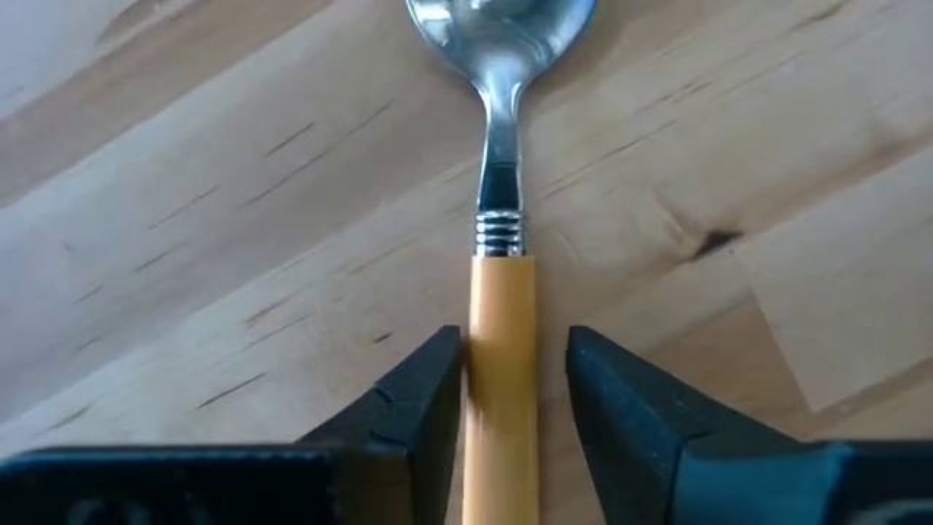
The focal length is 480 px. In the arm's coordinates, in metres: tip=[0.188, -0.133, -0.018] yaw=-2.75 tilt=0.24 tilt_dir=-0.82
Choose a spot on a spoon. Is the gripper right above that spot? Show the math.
Spoon: at (499, 219)
Spot straight below the gripper: (521, 343)
Offset right in the picture: about -0.006 m
Offset up in the picture: about 0.028 m
Picture right, in the arm's axes = (cos(yaw), sin(yaw)) = (cos(-2.75), sin(-2.75)) = (-0.924, -0.382)
Picture up, in the arm's axes = (-sin(yaw), cos(yaw)) = (0.382, -0.924)
Move = offset right * picture right + offset up * picture up = -0.006 * (-0.924, -0.382) + 0.028 * (0.382, -0.924) = (0.016, -0.024) m
New position = tip + move = (0.188, -0.133) + (0.016, -0.024) = (0.204, -0.157) m
Length of the move = sqrt(0.016^2 + (-0.024)^2) = 0.029 m
Lined up (within 0.02 m)? 0.029 >= 0.02, so no
